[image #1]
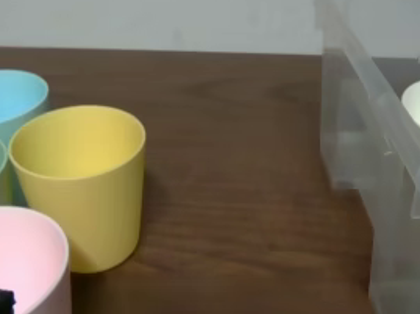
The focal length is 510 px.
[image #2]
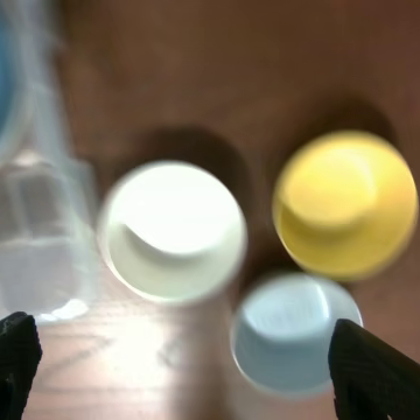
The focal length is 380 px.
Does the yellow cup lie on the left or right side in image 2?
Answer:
right
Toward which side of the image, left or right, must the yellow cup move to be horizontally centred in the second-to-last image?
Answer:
right
